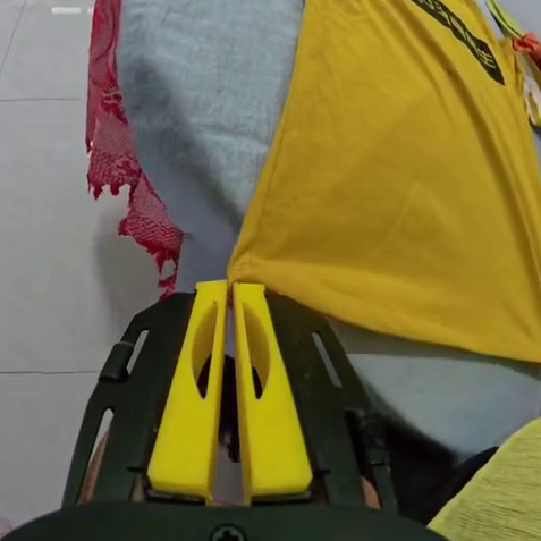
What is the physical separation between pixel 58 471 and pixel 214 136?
105.9 centimetres

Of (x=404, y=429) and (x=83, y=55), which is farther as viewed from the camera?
(x=83, y=55)

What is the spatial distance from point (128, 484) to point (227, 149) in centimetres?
18.3

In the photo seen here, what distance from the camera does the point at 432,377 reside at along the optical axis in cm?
26.6

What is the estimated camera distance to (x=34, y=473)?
67.4cm

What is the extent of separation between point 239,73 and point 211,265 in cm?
14.9

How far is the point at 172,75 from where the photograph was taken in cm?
17.9

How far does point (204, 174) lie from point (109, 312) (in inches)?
31.74

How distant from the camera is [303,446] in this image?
0.220 feet

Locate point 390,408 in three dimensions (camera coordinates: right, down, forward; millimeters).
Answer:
(101, 110, 239)

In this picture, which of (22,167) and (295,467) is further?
(22,167)

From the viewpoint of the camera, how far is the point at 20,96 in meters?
0.763

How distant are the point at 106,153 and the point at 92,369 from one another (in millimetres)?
716

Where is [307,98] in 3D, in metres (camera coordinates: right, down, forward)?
(0.031, -0.131, 0.227)

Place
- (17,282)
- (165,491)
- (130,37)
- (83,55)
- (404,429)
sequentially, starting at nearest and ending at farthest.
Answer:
(165,491) → (130,37) → (404,429) → (17,282) → (83,55)

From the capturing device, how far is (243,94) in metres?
0.201

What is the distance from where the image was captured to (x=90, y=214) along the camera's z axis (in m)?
0.850

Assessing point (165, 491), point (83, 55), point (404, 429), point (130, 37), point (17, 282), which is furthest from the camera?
point (83, 55)

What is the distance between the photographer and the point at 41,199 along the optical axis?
784mm

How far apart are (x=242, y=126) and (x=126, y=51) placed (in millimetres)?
97

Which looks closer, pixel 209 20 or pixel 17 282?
pixel 209 20

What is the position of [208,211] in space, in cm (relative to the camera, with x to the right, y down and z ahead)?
(-4.1, -4.0, 20.8)

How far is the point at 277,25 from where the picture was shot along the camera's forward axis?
0.227m
